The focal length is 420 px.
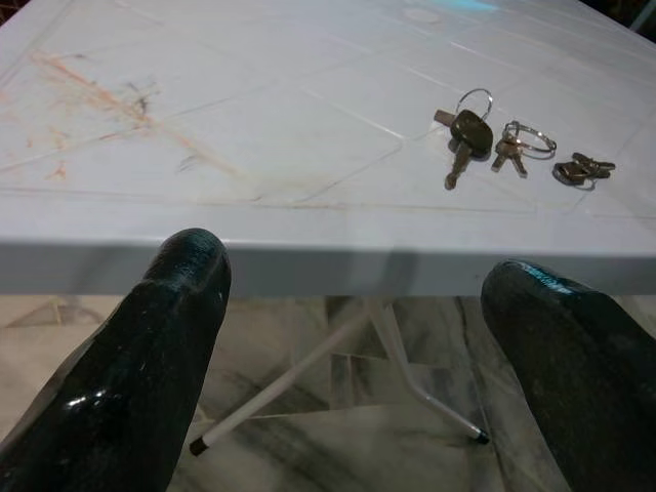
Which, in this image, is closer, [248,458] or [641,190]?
[641,190]

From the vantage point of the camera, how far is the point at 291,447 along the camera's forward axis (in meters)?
0.836

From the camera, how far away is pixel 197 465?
0.799 m

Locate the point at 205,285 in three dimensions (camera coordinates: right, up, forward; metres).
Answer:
(-0.026, -0.008, 0.085)

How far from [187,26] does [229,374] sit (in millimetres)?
720

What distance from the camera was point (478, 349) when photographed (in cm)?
105.7

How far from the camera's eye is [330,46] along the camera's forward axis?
391 mm

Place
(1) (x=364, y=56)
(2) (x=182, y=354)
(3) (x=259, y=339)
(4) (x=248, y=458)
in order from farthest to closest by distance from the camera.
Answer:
1. (3) (x=259, y=339)
2. (4) (x=248, y=458)
3. (1) (x=364, y=56)
4. (2) (x=182, y=354)

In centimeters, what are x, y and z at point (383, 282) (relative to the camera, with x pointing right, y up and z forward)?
(2.8, -1.8, 22.5)

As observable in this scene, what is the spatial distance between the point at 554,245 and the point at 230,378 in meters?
0.795

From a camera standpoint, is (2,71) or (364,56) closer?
(2,71)

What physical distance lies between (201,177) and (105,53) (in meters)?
0.159

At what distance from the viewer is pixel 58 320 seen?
2.989ft

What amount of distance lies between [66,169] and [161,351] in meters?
0.191

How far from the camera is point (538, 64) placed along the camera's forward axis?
1.519 feet

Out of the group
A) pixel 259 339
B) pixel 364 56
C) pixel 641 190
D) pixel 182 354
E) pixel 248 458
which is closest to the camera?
pixel 182 354

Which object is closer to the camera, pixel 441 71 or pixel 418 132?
pixel 418 132

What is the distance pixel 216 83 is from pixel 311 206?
143mm

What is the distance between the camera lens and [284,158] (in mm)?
251

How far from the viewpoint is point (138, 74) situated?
28.8cm

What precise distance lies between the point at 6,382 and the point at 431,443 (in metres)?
0.864

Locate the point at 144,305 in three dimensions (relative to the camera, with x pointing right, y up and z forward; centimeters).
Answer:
(-3.1, -0.9, 6.8)

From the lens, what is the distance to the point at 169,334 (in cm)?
6.6
